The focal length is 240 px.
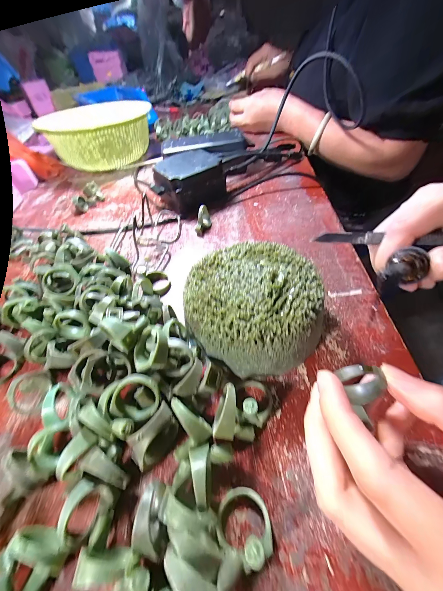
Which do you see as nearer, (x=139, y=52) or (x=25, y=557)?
(x=25, y=557)

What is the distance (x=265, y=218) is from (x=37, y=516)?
322 millimetres

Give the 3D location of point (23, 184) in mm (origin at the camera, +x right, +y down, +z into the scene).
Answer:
(-349, -196, 427)

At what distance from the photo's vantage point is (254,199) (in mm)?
339

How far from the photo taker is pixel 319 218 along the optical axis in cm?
29.3

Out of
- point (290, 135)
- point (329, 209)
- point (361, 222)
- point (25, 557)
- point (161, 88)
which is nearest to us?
point (25, 557)

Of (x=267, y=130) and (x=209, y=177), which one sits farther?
(x=267, y=130)

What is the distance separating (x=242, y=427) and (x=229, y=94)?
0.80 metres

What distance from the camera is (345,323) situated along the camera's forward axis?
19.5 cm

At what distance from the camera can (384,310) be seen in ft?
0.65

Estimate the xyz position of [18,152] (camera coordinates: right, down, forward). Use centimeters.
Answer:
(-35.0, -24.6, 41.6)

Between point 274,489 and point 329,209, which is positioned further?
point 329,209

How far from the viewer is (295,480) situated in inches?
5.24

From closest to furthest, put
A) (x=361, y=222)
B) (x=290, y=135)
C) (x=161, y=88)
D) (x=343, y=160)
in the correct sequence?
(x=343, y=160)
(x=290, y=135)
(x=361, y=222)
(x=161, y=88)

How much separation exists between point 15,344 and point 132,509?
0.486 feet

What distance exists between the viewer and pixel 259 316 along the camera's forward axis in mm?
153

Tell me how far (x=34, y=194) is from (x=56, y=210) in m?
0.10

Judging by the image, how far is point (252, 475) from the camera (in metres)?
0.14

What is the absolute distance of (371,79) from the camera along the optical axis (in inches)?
15.03

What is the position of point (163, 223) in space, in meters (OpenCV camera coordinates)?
(-0.077, -0.095, 0.320)

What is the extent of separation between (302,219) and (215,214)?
11.1 cm

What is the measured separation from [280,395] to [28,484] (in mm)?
151

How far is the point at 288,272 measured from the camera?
0.17 metres
